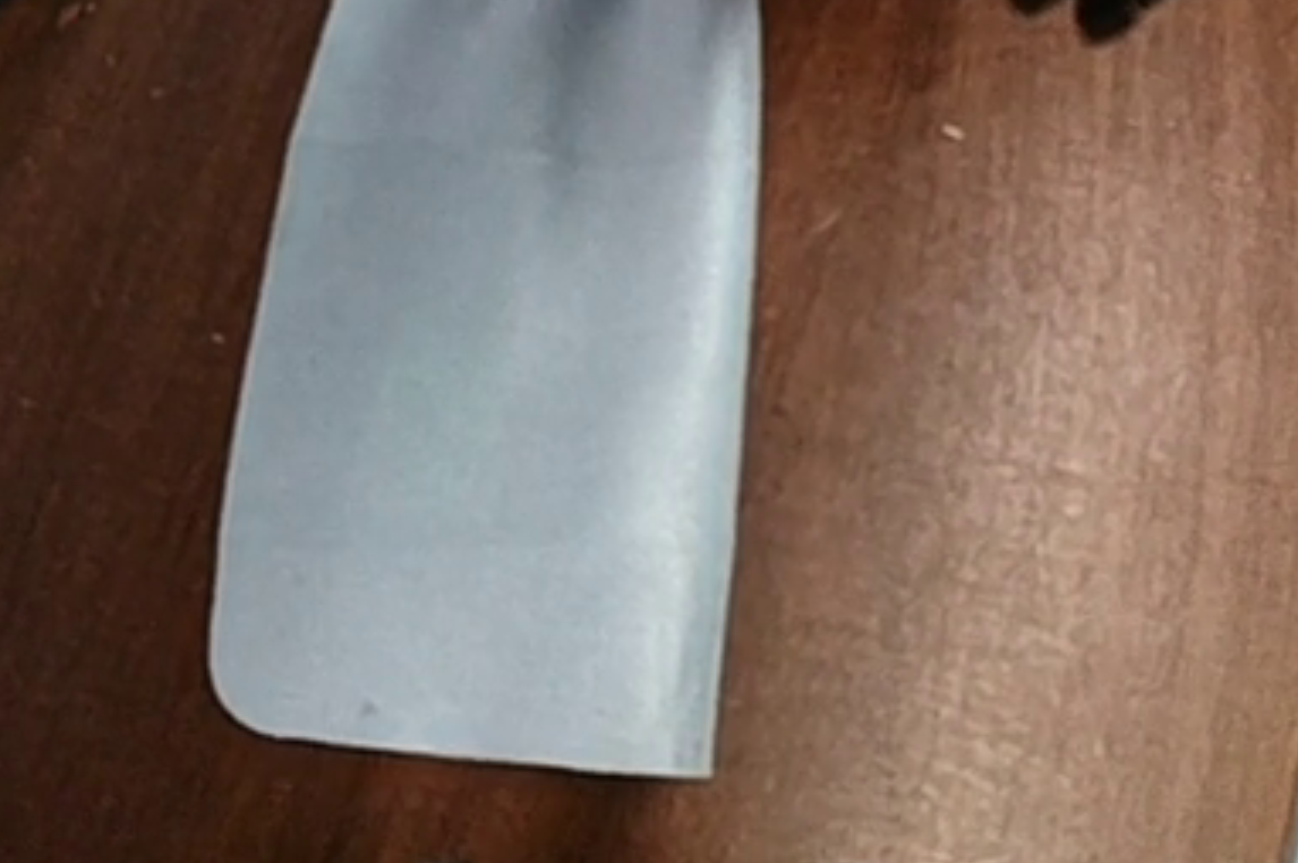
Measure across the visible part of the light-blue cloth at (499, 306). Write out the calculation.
Actual span ≈ 6.9 cm
Edges: (268, 283), (748, 332)
Apparent span = √((748 − 268)² + (332 − 283)²) = 482 px
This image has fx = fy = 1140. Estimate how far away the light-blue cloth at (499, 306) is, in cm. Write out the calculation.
Depth = focal length × actual span / apparent span = 1140 × 6.9 / 482 = 16.3 cm
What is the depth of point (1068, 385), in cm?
15.6
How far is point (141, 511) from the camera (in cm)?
15.0
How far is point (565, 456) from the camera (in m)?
0.15
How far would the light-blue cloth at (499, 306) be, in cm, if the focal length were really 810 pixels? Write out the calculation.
Depth = focal length × actual span / apparent span = 810 × 6.9 / 482 = 11.6 cm
